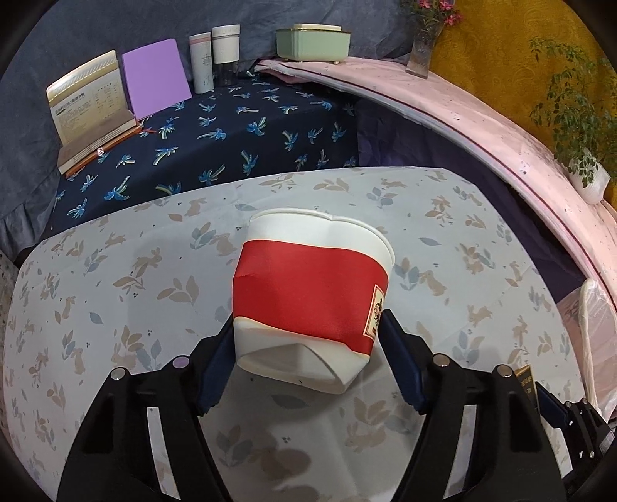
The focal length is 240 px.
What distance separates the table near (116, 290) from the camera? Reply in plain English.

The table near (116, 290) sits about 5.6 inches away.

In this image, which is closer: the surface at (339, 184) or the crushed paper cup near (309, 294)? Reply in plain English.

Going with the crushed paper cup near (309, 294).

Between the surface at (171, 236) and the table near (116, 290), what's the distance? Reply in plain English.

Somewhere around 2.7 inches.

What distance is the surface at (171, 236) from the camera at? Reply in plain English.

About 7.0 inches from the camera.

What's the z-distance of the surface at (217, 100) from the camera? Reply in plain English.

18.3 inches from the camera.

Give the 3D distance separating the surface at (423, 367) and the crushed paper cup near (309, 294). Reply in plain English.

Approximately 2.3 inches.

